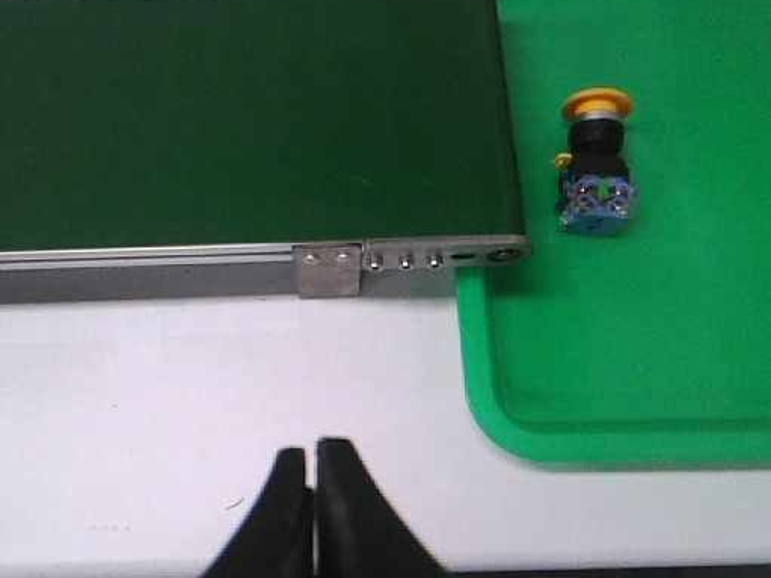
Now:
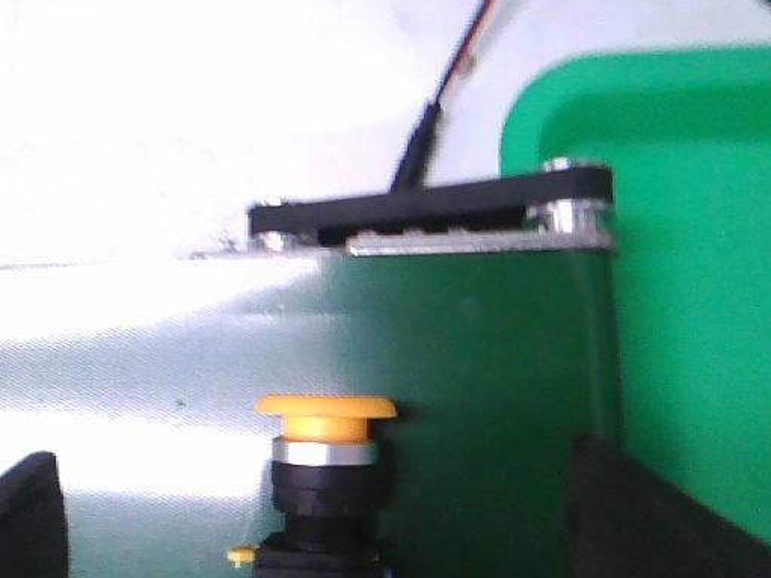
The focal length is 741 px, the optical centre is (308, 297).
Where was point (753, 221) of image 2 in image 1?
[578, 15]
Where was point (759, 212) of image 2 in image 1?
[581, 10]
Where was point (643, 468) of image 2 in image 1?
on the gripper
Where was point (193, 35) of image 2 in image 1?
out of view
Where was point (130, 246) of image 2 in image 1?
hidden
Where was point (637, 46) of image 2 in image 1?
out of view
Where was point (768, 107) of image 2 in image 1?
out of view
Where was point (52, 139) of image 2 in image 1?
out of view
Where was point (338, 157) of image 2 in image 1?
out of view
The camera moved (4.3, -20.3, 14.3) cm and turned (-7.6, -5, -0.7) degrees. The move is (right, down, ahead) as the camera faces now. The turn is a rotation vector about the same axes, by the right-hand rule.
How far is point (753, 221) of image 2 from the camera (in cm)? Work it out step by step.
Same point in image 1: (578, 15)
Lens distortion: small
Without the rotation = (578, 15) rotated by (7.6, 5, 0.7) degrees = (679, -114)
Shift in y = -114 - 221 = -335 px
Pixels from centre = -114 - 297 = -411 px
Depth = (focal length * move down - pixels from centre * move ahead) / shift = (741 * (-20.3) - (-411) * 14.3) / (-335) = (-15042.3 - (-5877.3)) / (-335) = -9165 / (-335) = 27.4 cm
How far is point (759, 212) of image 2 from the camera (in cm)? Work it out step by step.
Same point in image 1: (581, 10)
Lens distortion: small
Without the rotation = (581, 10) rotated by (7.6, 5, 0.7) degrees = (683, -120)
Shift in y = -120 - 212 = -332 px
Pixels from centre = -120 - 297 = -417 px
Depth = (focal length * move down - pixels from centre * move ahead) / shift = (741 * (-20.3) - (-417) * 14.3) / (-332) = (-15042.3 - (-5963.1)) / (-332) = -9079.2 / (-332) = 27.3 cm
